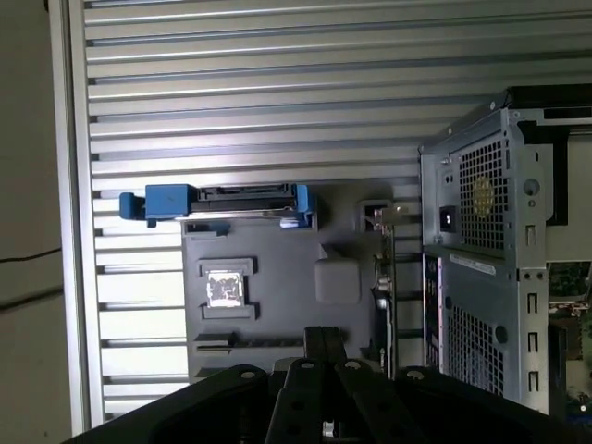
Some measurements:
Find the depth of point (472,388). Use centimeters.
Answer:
The distance between the lens and point (472,388) is 10.0 cm.
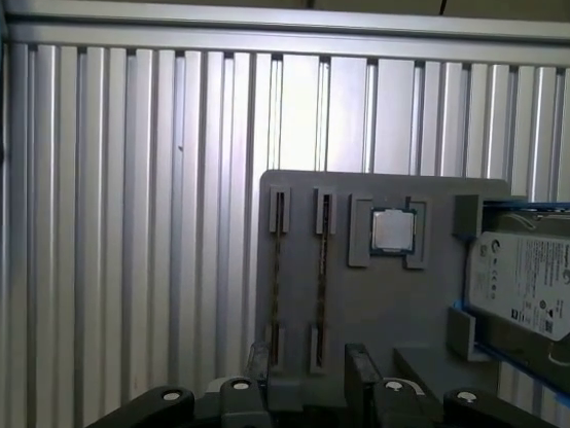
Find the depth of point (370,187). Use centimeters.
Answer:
The distance between the lens and point (370,187) is 33.1 cm.
